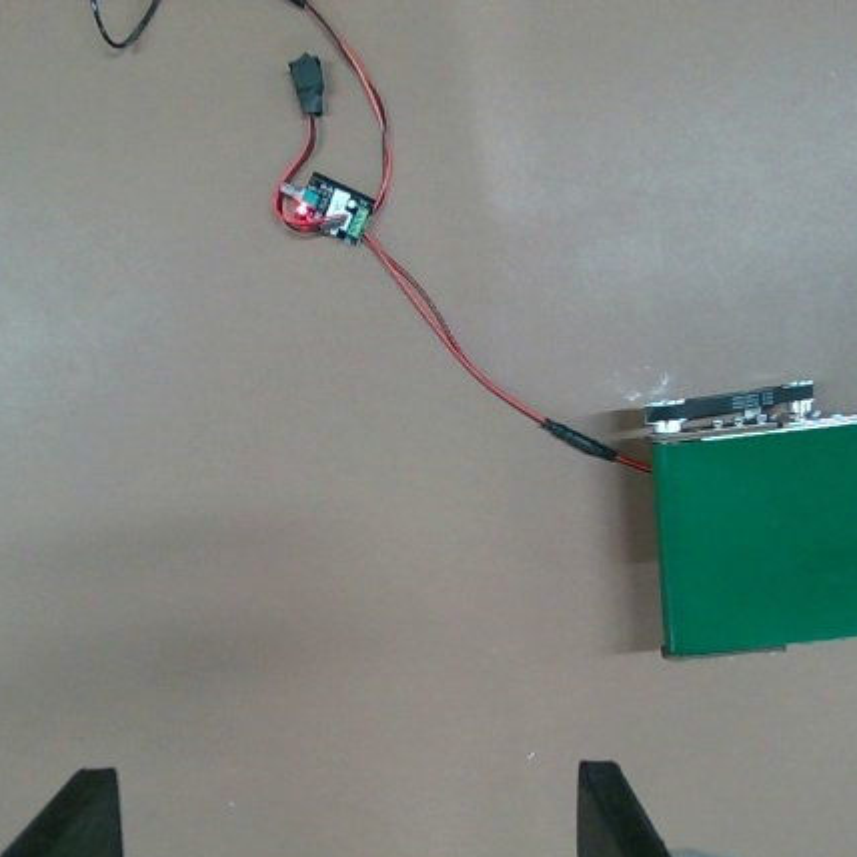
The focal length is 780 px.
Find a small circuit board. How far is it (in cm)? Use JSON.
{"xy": [331, 201], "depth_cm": 54.8}
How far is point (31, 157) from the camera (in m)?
0.56
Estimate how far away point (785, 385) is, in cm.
52.8
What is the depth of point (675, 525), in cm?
52.0
